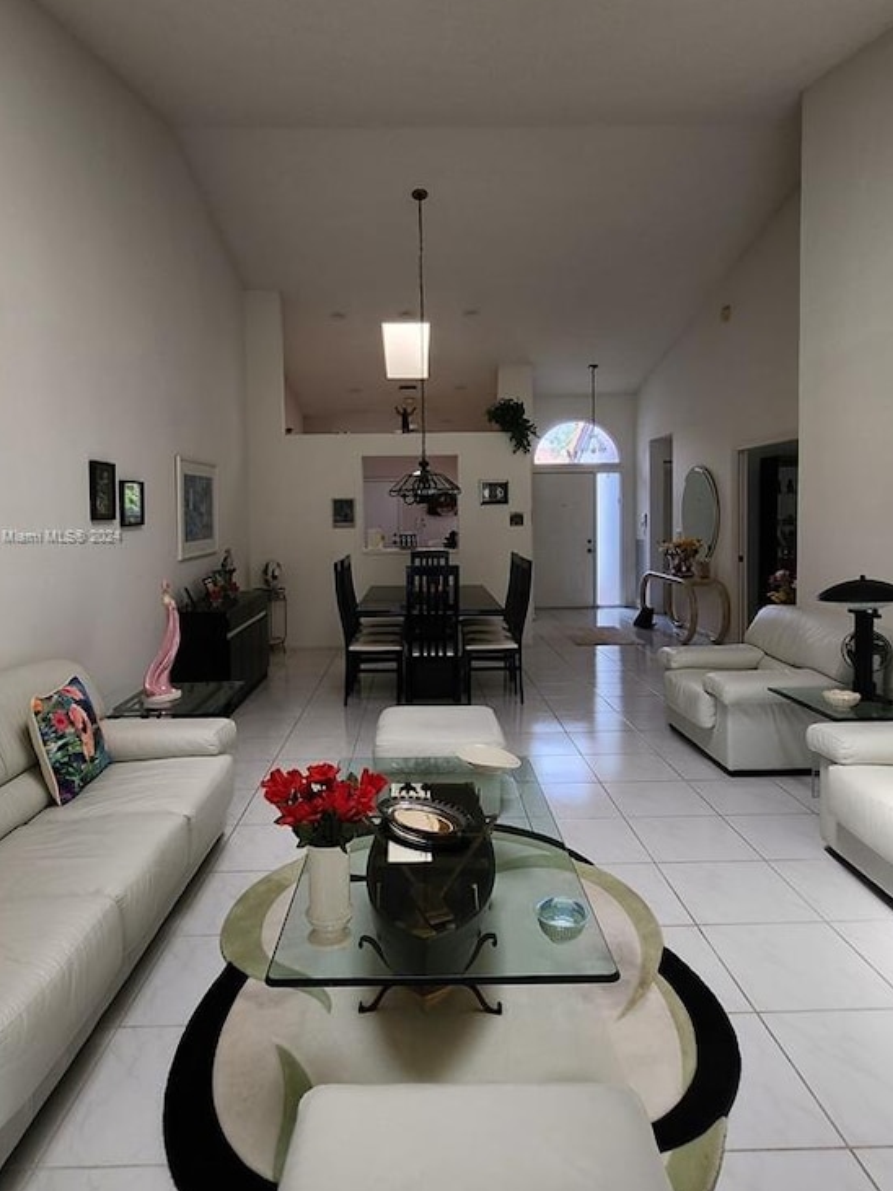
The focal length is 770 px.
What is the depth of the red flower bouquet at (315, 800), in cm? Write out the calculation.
Edge pixels: (260, 787), (386, 787)
Real span ≈ 31.1 cm
Apparent span = 386 - 260 = 126 px
Depth = focal length * real span / apparent span = 770 * 31.1 / 126 = 190.1 cm
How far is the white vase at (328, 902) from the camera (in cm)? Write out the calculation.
Edge pixels: (327, 848), (329, 944)
Real span ≈ 23.9 cm
Apparent span = sqrt((329 - 327)^2 + (944 - 848)^2) = 96 px
Depth = focal length * real span / apparent span = 770 * 23.9 / 96 = 191.7 cm
